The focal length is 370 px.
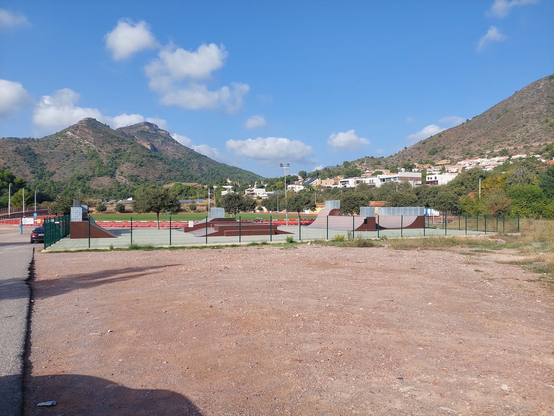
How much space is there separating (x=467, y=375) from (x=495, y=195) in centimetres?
4552

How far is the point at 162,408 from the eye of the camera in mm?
4004

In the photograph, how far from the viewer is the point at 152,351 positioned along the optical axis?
5590mm

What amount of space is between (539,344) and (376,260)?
10192mm

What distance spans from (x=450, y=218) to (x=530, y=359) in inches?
1799

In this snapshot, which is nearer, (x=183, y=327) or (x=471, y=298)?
(x=183, y=327)

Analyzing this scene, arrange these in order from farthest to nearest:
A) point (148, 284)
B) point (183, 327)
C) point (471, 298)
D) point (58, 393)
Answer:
point (148, 284)
point (471, 298)
point (183, 327)
point (58, 393)

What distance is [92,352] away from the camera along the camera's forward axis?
18.2 feet

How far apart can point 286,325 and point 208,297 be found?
9.15 feet

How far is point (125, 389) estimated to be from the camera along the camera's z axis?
4.43 metres

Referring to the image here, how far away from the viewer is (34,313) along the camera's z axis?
7.63m

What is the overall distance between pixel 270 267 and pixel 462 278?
21.3ft

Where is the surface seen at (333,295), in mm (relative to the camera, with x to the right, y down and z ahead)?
(1402, 2170, 9250)

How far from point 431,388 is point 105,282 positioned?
9.59m

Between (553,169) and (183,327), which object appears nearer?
(183,327)

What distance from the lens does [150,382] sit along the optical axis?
4.60m

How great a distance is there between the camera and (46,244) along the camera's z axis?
69.7 feet

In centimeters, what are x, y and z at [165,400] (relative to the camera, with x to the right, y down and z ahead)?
(-124, 214, 415)

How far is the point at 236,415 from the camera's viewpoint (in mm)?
3896

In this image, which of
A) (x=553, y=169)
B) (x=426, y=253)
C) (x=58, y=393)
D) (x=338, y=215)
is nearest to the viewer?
(x=58, y=393)

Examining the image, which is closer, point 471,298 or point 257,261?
point 471,298

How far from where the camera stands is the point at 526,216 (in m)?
40.1

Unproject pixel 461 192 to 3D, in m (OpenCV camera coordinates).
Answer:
(38.39, -3.25, 77.69)
